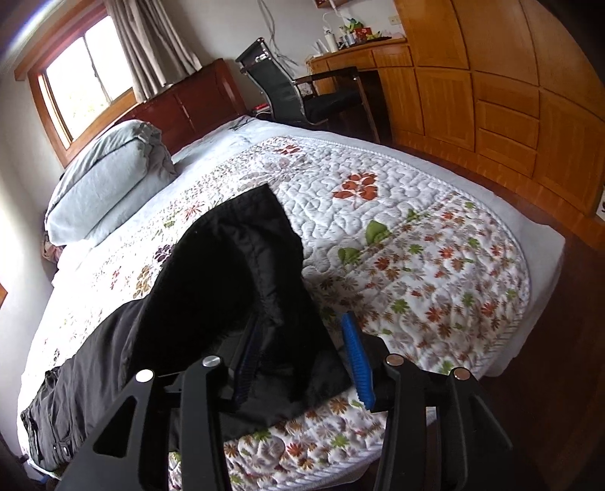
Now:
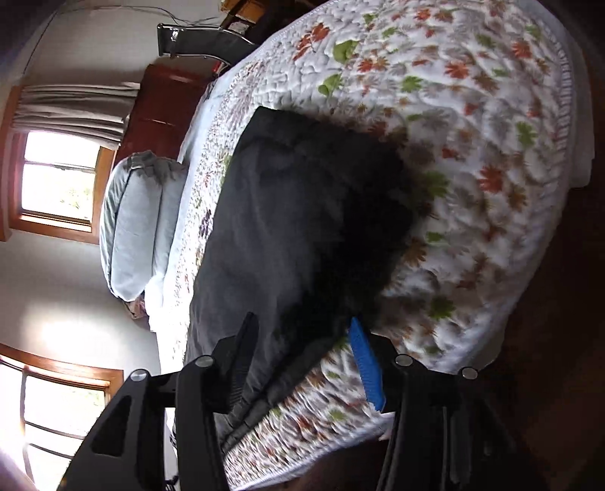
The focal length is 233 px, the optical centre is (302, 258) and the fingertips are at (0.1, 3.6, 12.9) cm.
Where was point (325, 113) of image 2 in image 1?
[332, 276]
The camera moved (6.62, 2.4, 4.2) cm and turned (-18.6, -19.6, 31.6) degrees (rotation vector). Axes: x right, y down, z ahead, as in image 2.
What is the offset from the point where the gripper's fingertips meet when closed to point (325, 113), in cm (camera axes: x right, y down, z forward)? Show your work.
In image 1: (332, 276)
Lens distortion: large, but it has little effect on this depth
Corrected for the turn = (332, 276) rotated by (18.6, 19.6, -31.6) degrees = (403, 154)
Shift in x = 403 - 325 = 78 px
Pixels from centre = 403 - 302 = 101 px
Depth = (focal length * move right - pixels from centre * move ahead) / shift = (233 * 6.62 - 101 * 4.2) / 78 = (1542.46 - 424.2) / 78 = 1118.26 / 78 = 14.3 cm
Right of the camera ≈ 1.7 cm
Down from the camera ≈ -10.3 cm
From the fingertips = (right, down, depth) - fingertips = (1.7, -10.3, 14.3) - (0.1, 3.6, 12.9) = (1.6, -13.9, 1.4) cm
Between the fingers? no
